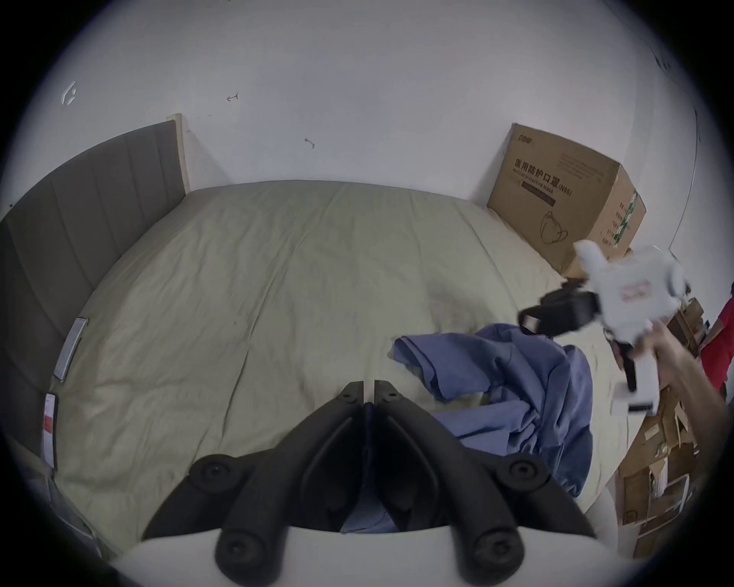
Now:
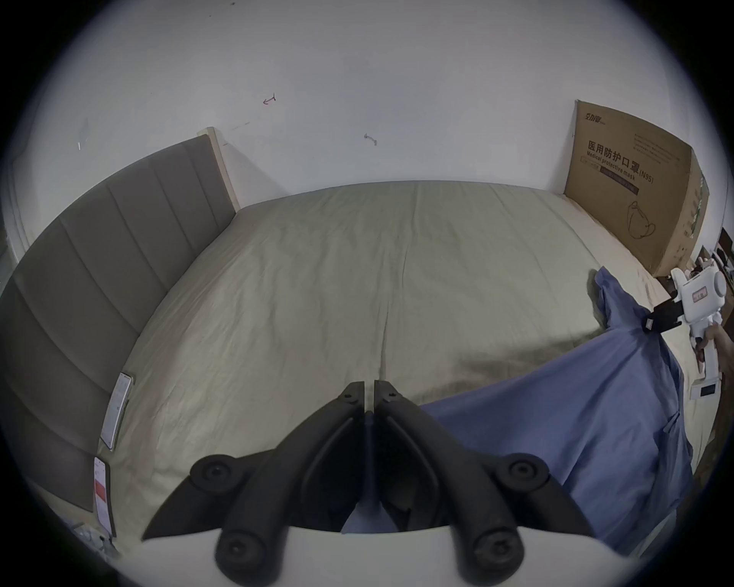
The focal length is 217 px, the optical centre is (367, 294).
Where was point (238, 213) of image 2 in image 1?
[188, 195]
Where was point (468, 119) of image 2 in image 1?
[399, 133]
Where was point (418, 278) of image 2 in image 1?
[309, 251]
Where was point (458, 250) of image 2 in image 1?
[350, 235]
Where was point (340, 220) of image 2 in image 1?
[266, 208]
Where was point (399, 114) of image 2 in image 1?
[337, 123]
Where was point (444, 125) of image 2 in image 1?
[376, 136]
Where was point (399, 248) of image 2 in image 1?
[303, 231]
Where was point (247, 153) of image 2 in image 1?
[205, 142]
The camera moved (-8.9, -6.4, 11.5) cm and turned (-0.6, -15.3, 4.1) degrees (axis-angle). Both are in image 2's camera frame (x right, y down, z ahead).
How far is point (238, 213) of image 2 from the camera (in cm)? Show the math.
Match in image 1: (188, 195)
Lens distortion: too large to triangulate
Depth by eye ≈ 74.7 cm
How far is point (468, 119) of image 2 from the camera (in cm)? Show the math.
Match in image 1: (399, 133)
Lens distortion: too large to triangulate
Depth by eye ≈ 55.3 cm
